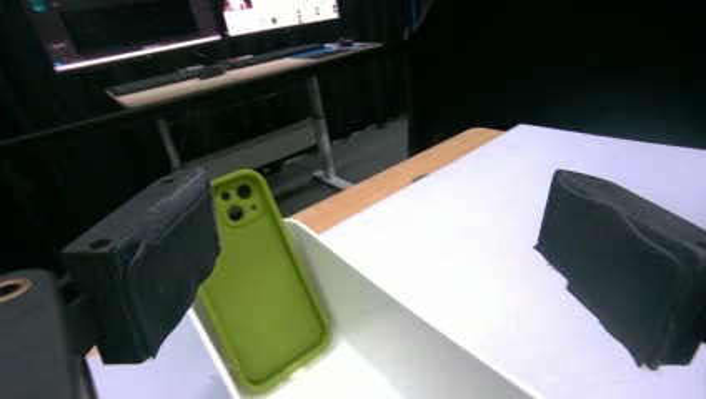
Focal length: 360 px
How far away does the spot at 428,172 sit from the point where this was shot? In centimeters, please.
The depth is 58.9 cm.

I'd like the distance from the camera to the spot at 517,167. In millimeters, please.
527 mm, roughly.

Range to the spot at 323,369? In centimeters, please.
I'd say 26.6 cm.

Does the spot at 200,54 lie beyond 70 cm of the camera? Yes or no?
Yes.

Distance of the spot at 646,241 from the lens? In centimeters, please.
The depth is 6.5 cm.

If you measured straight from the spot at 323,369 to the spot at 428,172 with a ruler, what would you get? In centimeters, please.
Around 39.3 cm.

